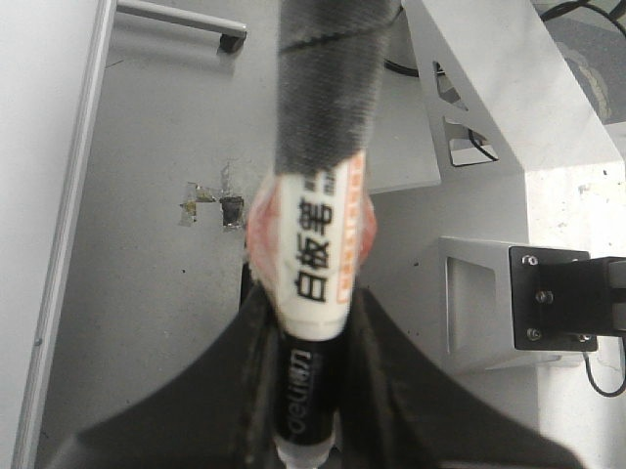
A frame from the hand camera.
Could you estimate how far the spot at 473,23 is from the camera (cm)? Round it.
=> approximately 41 cm
Could you estimate how far the spot at 277,354 is from the camera (cm)? Round it.
=> approximately 9 cm
Could you estimate how far the spot at 38,143 is from the camera (cm)? Round it.
=> approximately 33 cm
Could you estimate how far the spot at 550,306 is from the camera (cm)? Round it.
=> approximately 33 cm
Could you estimate how far the spot at 220,83 is from the camera (cm)? Round it.
=> approximately 111 cm
Could you estimate how far the spot at 327,74 is from the camera (cm)? Round it.
=> approximately 7 cm
